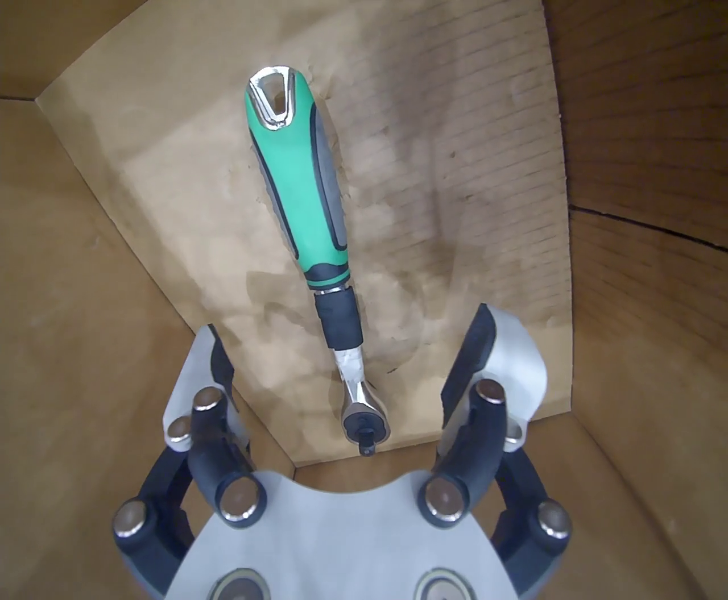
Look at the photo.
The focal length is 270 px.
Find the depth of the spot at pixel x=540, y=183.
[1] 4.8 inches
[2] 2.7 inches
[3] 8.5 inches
[1] 4.8 inches

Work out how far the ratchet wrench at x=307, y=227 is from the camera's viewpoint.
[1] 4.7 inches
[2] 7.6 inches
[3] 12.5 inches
[1] 4.7 inches

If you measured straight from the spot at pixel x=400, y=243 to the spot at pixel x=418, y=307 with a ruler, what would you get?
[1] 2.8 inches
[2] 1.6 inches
[2] 1.6 inches

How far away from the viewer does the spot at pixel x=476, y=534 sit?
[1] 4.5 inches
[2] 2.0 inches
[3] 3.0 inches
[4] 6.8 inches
[2] 2.0 inches

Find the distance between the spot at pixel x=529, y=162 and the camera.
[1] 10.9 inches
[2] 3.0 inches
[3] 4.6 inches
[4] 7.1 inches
[3] 4.6 inches

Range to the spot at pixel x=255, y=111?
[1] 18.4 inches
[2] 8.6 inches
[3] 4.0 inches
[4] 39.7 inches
[3] 4.0 inches

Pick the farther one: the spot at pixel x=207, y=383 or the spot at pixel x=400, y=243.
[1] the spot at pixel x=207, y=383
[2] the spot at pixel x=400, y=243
[2] the spot at pixel x=400, y=243

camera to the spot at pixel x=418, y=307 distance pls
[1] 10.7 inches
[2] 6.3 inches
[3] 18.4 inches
[2] 6.3 inches

